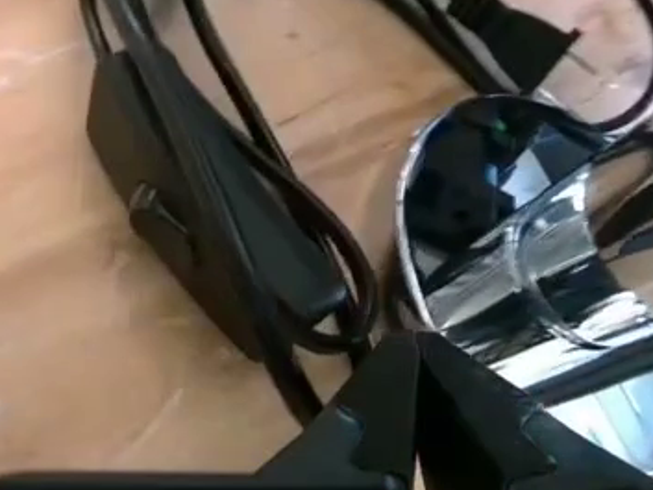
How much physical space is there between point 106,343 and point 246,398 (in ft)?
0.09

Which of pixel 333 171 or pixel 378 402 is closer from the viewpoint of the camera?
pixel 378 402

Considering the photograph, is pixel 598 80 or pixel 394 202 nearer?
pixel 394 202

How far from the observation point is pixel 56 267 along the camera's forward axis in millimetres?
107

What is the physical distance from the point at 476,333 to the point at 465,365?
0.03m

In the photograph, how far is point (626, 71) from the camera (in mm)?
218

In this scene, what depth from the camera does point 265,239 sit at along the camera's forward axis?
0.11 metres

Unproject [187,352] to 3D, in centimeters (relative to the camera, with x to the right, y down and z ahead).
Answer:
(-2.6, 2.0, 11.1)

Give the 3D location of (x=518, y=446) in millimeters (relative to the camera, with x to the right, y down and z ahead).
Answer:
(21, 22, 63)

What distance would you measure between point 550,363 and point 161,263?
7.8 cm

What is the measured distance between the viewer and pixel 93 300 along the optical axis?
108 millimetres

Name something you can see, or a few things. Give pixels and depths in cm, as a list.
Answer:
- inline switch [161, 193]: 10.9 cm
- plug [522, 30]: 17.6 cm

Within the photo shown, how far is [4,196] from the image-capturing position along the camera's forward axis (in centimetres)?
10.9

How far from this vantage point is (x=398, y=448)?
6.3 centimetres

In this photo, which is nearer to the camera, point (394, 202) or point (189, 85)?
point (189, 85)

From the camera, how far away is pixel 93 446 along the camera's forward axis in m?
0.10

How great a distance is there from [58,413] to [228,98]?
0.249ft

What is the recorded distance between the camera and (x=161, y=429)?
104mm
